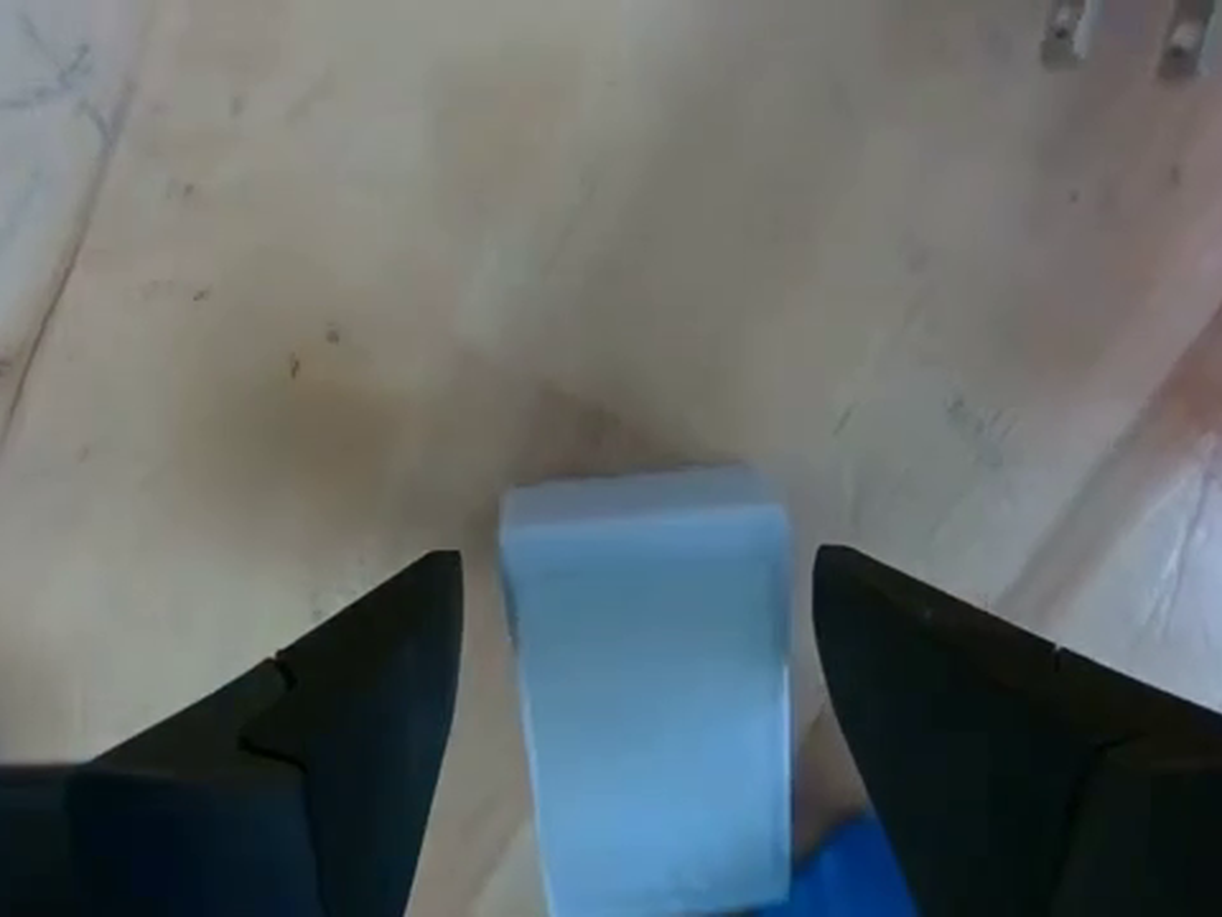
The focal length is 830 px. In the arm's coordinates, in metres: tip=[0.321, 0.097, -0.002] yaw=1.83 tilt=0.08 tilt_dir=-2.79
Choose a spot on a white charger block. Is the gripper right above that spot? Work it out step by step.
White charger block: pixel (645, 556)
Going straight down, the gripper lands at: (655, 592)
Offset right in the picture: about -0.001 m
Offset up in the picture: about 0.008 m
Picture right, in the arm's axes = (cos(yaw), sin(yaw)) = (cos(1.83), sin(1.83)) = (-0.256, 0.967)
Picture up, in the arm's axes = (-sin(yaw), cos(yaw)) = (-0.967, -0.256)
Move = offset right * picture right + offset up * picture up = -0.001 * (-0.256, 0.967) + 0.008 * (-0.967, -0.256) = (-0.007, -0.003) m
Goal = tip + move = (0.321, 0.097) + (-0.007, -0.003) = (0.314, 0.094) m
Distance to move = sqrt((-0.007)^2 + (-0.003)^2) = 0.008 m
Lined up (within 0.02 m)? 0.008 < 0.02, so yes
